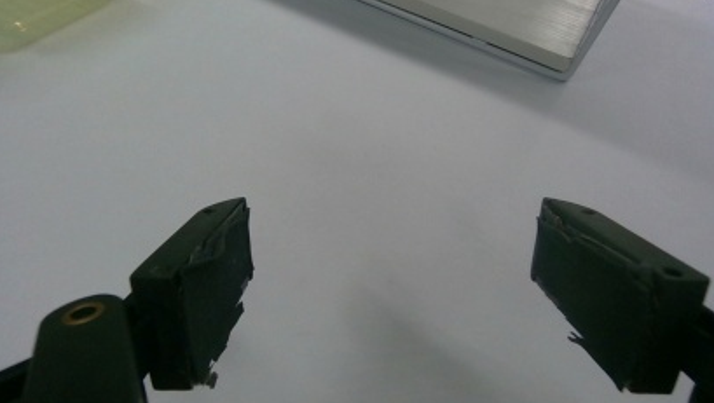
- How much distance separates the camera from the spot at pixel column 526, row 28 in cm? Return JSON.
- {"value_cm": 23.6}
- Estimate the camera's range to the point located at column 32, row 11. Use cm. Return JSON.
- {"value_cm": 23.4}
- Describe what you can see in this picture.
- Two dark gripper fingers with worn, ragged pads reach in from the lower left and lower right over a plain, pale surface. Part of a silvery, flat-topped object shows at the top edge, and a bit of something pale yellow-green shows in the top left corner.
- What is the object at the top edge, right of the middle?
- It is a flat, silvery object with a brushed-metal look, only partly in view.
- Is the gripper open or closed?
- It is open.
